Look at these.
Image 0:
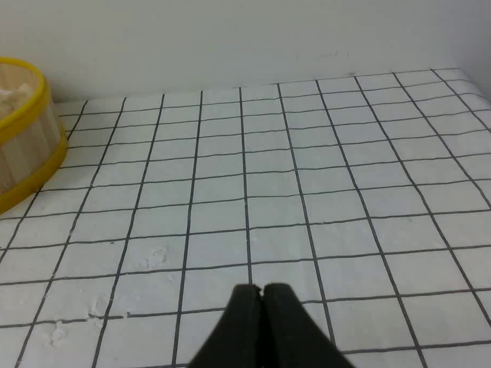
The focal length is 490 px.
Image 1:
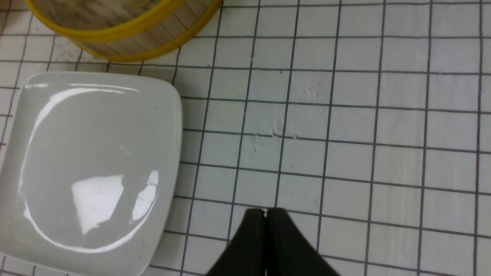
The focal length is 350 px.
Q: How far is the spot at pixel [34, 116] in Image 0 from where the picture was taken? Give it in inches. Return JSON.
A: {"estimate_in": 17.6}
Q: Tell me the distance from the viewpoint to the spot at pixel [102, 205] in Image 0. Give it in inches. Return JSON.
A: {"estimate_in": 16.6}
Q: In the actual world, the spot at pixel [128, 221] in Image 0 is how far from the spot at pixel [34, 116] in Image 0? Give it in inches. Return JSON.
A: {"estimate_in": 5.5}
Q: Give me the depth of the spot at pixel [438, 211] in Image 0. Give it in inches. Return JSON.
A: {"estimate_in": 14.9}
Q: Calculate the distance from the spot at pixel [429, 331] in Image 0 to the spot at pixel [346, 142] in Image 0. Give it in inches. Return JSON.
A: {"estimate_in": 9.1}
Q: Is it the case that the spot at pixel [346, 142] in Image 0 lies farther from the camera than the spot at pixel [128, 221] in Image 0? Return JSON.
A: {"estimate": true}
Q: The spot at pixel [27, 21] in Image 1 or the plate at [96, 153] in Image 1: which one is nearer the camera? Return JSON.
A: {"estimate": "plate at [96, 153] in Image 1"}
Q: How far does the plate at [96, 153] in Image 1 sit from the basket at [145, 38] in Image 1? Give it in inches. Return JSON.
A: {"estimate_in": 6.0}
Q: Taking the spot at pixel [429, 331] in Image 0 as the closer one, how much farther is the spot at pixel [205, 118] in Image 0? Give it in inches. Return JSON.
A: {"estimate_in": 10.2}
